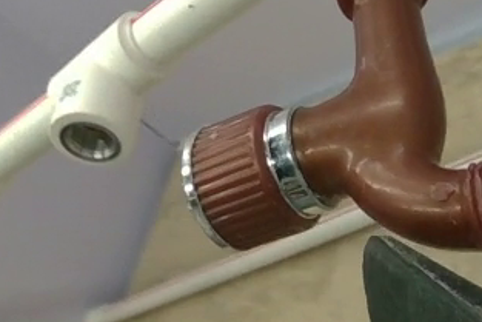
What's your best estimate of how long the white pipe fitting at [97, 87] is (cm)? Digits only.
7
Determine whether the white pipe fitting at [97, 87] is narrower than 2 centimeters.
No.
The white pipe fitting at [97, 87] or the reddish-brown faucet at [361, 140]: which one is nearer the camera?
reddish-brown faucet
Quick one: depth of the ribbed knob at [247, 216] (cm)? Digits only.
17
